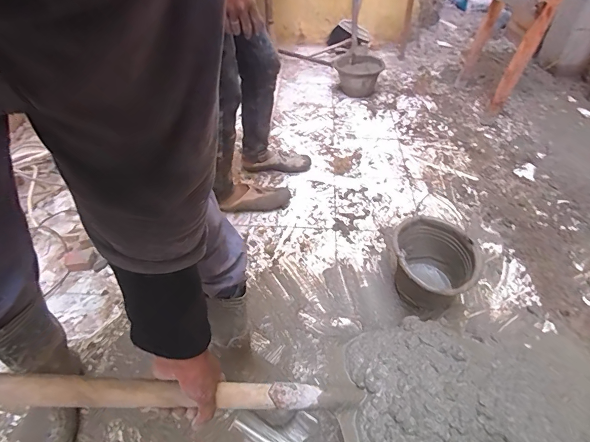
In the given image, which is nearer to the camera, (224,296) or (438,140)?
(224,296)

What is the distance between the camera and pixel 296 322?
984 mm

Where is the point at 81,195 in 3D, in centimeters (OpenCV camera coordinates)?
(-16.1, -1.9, 28.6)

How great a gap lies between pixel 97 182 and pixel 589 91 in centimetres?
243.7

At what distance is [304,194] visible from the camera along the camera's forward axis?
1.371 meters

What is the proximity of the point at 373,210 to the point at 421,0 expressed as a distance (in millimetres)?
1746

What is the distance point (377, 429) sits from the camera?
0.575 metres

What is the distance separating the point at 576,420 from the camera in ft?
2.418

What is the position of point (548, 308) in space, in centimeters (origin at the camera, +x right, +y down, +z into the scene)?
(69.8, 24.0, 97.8)

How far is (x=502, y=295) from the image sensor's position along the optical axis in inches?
40.14

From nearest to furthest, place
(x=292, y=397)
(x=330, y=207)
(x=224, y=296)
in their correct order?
(x=292, y=397)
(x=224, y=296)
(x=330, y=207)

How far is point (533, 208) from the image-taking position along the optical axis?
1.262 m

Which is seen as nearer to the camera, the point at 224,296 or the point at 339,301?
the point at 224,296

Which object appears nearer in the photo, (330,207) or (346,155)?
(330,207)

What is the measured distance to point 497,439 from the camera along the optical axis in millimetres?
553

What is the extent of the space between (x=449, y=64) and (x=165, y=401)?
2387 millimetres

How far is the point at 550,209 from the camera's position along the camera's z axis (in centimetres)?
124.7

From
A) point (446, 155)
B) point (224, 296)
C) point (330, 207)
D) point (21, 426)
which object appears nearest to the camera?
point (224, 296)

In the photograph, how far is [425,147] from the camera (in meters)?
1.569

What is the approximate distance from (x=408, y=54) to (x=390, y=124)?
88.0 cm

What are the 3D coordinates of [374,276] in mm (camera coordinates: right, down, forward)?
(239, 168, 1090)

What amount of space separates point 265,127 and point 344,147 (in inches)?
16.00

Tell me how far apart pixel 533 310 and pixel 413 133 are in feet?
3.113
